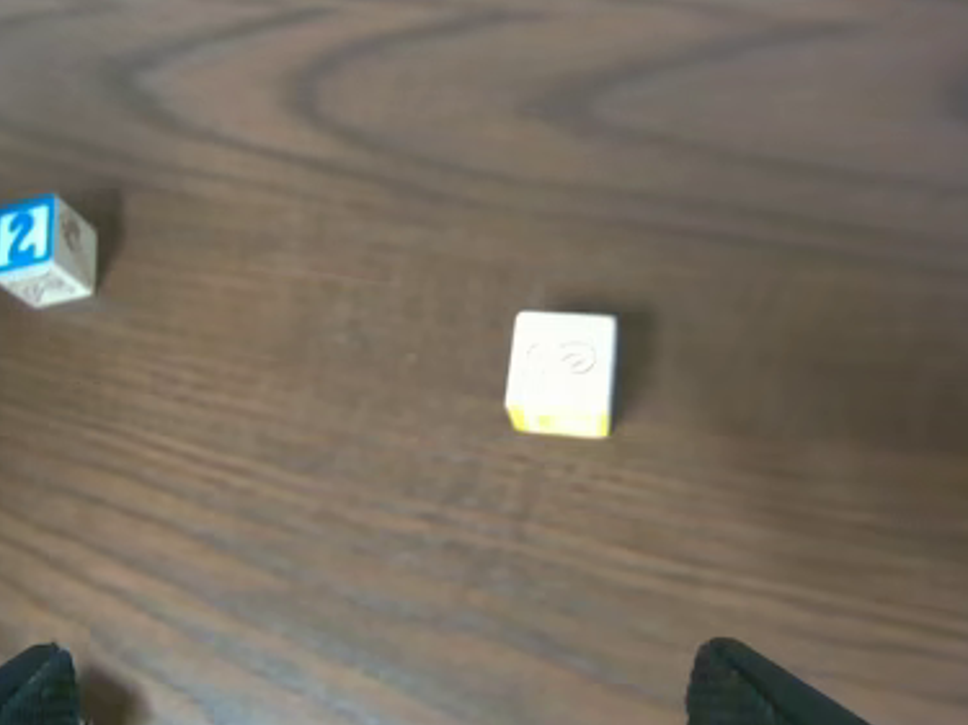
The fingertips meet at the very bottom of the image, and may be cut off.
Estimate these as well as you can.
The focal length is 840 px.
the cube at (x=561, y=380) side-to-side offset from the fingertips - Right 5 cm.
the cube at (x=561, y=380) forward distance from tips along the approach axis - 16 cm.
